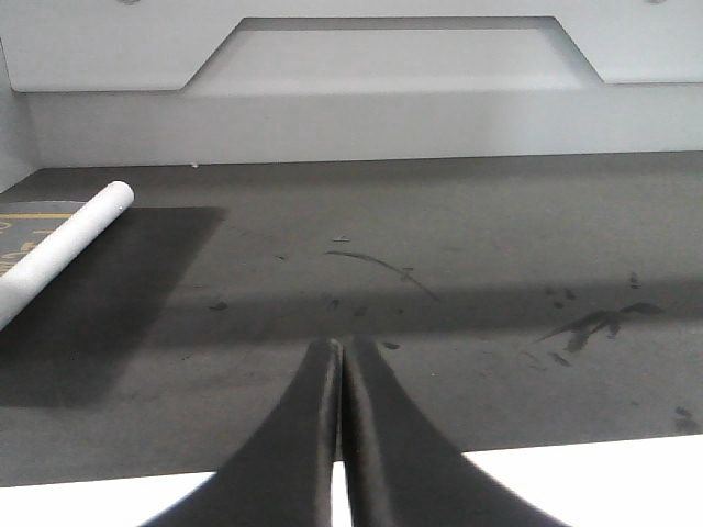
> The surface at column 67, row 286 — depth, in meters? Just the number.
0.535
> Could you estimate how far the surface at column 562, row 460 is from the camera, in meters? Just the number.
0.294
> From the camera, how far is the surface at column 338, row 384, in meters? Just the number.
0.097
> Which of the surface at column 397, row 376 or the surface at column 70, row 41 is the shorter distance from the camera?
surface at column 397, row 376
